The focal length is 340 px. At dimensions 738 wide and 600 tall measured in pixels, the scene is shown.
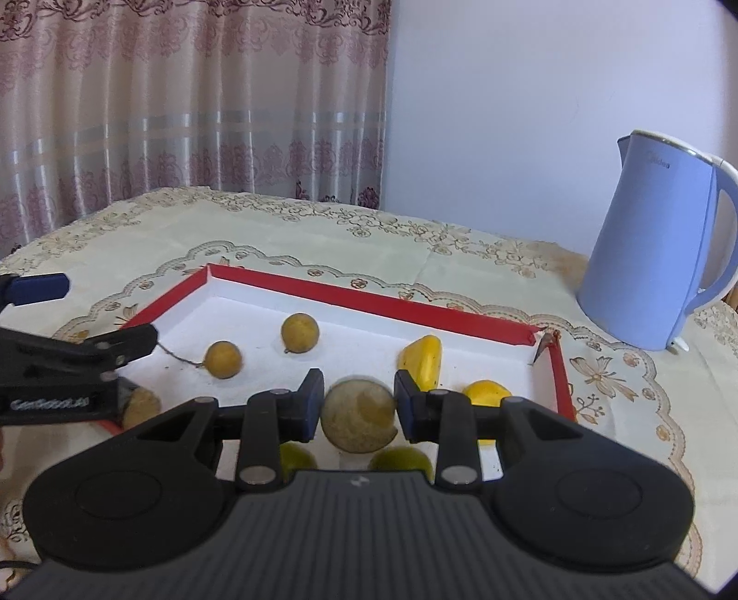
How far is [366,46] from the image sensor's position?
1.029 meters

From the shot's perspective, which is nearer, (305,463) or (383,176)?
(305,463)

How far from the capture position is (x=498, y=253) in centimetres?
46.3

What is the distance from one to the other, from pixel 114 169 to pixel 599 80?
1.327 metres

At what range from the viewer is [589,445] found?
57 mm

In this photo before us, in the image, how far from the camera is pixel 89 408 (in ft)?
0.317

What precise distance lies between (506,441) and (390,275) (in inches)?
12.42

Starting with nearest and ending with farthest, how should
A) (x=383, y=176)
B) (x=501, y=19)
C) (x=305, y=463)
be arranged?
(x=305, y=463)
(x=501, y=19)
(x=383, y=176)

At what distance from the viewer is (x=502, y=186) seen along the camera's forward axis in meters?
0.989

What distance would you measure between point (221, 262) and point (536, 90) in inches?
38.16

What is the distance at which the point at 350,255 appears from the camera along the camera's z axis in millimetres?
426

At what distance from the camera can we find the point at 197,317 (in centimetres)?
28.9

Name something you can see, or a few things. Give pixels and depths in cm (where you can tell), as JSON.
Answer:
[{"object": "tray", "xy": [369, 303], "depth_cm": 27.9}, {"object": "blue kettle", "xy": [655, 249]}]

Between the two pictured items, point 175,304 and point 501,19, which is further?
point 501,19

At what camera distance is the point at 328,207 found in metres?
0.587

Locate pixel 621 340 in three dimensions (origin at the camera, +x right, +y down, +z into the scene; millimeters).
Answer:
(288, 52, 296)

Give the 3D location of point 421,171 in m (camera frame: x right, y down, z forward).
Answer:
(0.222, -0.438, 1.170)

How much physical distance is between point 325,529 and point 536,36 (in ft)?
3.786
